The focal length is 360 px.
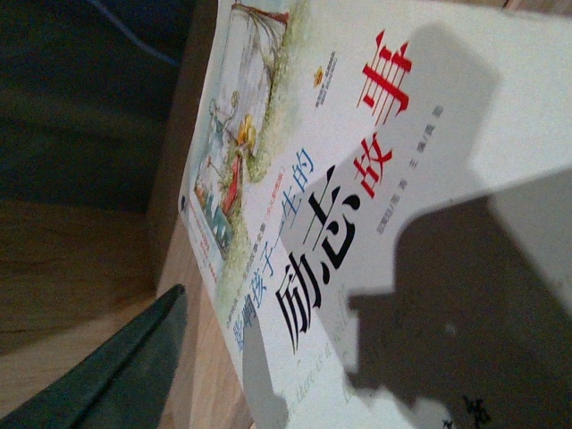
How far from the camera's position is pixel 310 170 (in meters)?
0.11

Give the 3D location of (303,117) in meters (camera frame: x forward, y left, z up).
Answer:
(0.118, -0.006, 0.033)

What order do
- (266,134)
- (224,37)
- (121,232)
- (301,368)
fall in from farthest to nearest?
(121,232) → (224,37) → (266,134) → (301,368)

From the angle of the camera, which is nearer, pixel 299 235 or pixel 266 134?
pixel 299 235

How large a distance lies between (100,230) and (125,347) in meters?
0.34

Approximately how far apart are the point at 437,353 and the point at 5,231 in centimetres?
38.1

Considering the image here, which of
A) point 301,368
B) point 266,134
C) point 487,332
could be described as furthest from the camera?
point 266,134

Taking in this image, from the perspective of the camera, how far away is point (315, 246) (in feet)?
0.35

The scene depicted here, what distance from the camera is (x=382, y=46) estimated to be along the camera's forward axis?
0.297ft

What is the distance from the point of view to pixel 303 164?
0.379 ft

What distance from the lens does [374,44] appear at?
93 millimetres

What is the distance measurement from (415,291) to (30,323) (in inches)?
11.41

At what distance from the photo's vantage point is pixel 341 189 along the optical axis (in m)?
0.10

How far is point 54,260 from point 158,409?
0.957 ft

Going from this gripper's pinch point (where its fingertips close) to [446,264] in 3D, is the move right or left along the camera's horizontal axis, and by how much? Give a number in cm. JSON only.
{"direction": "right", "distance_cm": 2.4}

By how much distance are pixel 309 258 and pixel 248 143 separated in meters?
0.07

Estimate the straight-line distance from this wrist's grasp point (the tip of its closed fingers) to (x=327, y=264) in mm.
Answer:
10

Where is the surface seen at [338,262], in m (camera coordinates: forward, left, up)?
(0.097, -0.014, -0.012)

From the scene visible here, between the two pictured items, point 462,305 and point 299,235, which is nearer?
point 462,305

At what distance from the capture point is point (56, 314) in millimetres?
274

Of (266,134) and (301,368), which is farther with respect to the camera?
(266,134)

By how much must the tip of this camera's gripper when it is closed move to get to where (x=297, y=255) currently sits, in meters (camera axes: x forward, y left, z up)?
(0.015, 0.004, 0.011)

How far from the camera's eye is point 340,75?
10.3 cm

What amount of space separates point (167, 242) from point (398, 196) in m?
0.26

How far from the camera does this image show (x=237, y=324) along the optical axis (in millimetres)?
151

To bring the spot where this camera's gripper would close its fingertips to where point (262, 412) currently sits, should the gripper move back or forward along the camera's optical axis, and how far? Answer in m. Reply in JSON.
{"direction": "forward", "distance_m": 0.024}

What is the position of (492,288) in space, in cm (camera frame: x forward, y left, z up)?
(6.2, -3.6, -1.2)
